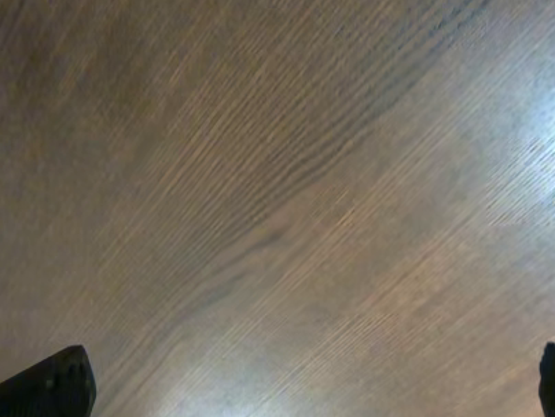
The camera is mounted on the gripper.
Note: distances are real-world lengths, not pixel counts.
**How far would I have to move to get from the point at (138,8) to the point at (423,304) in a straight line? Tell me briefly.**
It's about 23.0 cm.

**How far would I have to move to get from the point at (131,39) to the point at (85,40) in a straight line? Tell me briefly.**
It's about 2.3 cm.

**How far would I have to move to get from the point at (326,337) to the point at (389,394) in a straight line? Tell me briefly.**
It's about 6.7 cm.

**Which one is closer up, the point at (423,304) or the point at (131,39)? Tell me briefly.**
That would be the point at (131,39).

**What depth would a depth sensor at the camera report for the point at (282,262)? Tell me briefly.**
26.9 cm, roughly.

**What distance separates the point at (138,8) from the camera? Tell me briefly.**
21.8 cm or so.

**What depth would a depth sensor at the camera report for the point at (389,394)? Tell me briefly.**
I'd say 30.6 cm.

